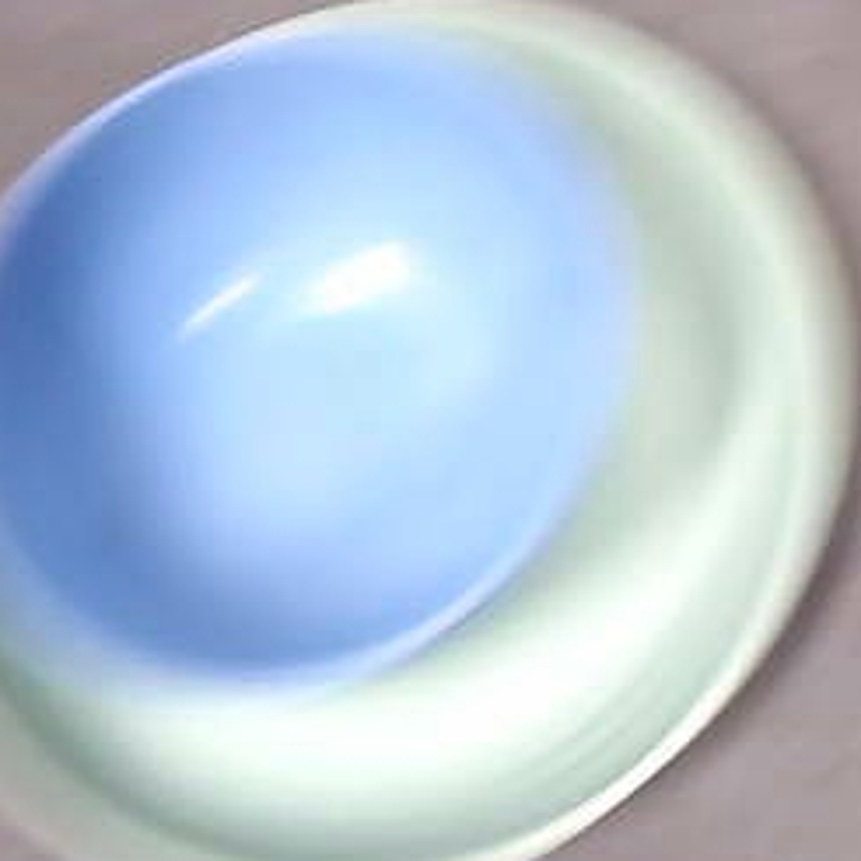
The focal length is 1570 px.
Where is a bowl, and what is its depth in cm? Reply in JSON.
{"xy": [278, 348], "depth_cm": 37.1}
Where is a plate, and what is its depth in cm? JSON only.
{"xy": [397, 789], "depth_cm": 33.3}
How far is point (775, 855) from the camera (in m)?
0.32
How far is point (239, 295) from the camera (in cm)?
37.1
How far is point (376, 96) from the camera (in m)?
0.34
